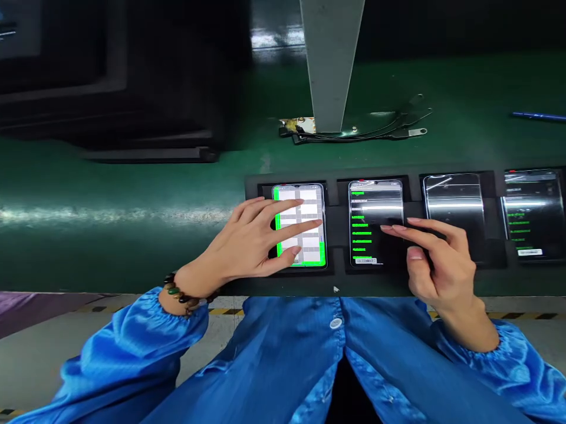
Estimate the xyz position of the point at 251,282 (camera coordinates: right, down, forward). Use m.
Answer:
(-0.044, 0.142, 0.294)

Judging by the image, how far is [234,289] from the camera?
0.31m

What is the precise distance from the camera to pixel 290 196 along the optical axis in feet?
0.92

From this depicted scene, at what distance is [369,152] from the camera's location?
275 millimetres

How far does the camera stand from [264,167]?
314mm

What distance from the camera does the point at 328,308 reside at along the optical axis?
0.30 meters

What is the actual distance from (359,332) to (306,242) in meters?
0.17

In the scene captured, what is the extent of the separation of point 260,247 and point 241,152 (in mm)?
214

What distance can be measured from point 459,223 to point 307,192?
23.1 centimetres

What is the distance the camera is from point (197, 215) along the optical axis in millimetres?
341

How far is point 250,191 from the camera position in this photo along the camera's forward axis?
283 mm

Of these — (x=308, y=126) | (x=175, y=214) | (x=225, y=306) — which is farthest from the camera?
(x=225, y=306)

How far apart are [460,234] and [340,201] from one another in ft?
0.51

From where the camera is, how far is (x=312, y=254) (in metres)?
0.27

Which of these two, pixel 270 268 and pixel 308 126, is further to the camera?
pixel 308 126

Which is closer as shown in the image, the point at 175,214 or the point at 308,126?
the point at 308,126

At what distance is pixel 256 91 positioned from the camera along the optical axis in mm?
311

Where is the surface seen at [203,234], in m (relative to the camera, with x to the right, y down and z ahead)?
(-0.130, 0.050, 0.341)

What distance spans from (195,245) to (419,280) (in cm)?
34.0

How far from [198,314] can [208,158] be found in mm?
305

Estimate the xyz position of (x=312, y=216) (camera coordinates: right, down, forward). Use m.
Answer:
(0.046, 0.008, 0.273)

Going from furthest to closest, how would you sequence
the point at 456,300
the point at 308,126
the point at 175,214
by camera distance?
the point at 175,214 → the point at 308,126 → the point at 456,300

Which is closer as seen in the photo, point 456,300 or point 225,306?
point 456,300
